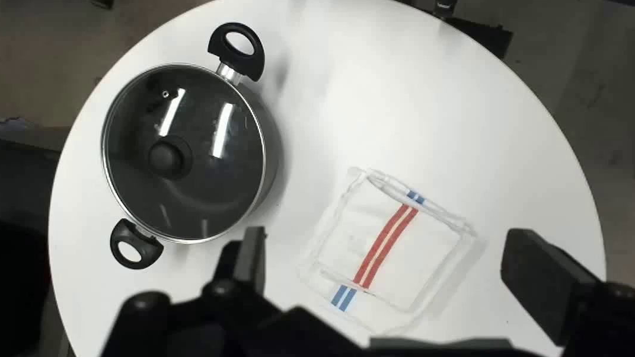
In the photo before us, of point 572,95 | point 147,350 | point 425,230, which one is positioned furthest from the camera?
point 572,95

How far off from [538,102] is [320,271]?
387mm

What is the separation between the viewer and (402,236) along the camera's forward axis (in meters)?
0.613

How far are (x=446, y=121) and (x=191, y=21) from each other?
415 mm

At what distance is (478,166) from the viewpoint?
0.613 meters

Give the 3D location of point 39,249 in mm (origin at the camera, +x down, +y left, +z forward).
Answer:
(237, 921, 1401)

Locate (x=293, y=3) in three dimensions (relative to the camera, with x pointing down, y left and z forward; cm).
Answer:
(-25.0, 3.5, 63.4)

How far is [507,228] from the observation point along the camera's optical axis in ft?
2.021

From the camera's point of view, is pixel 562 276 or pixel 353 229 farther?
pixel 353 229

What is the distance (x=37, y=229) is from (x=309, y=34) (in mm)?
903

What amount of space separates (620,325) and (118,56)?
166.6 centimetres

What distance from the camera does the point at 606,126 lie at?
1.257 meters

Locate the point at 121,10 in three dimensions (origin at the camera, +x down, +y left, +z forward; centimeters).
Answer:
(-57.3, 67.0, 148.4)

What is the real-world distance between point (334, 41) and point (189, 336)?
575 mm

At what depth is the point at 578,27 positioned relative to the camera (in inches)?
49.13

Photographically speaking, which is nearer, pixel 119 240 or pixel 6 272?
pixel 119 240

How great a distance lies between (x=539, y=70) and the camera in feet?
4.195

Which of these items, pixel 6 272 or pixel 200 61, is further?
pixel 6 272

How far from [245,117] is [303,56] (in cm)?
12.7

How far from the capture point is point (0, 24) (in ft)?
5.269

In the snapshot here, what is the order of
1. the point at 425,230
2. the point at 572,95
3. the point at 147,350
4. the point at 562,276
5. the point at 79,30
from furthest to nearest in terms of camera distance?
the point at 79,30
the point at 572,95
the point at 425,230
the point at 562,276
the point at 147,350

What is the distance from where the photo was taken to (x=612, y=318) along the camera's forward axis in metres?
0.099

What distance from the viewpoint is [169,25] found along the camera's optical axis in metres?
0.689
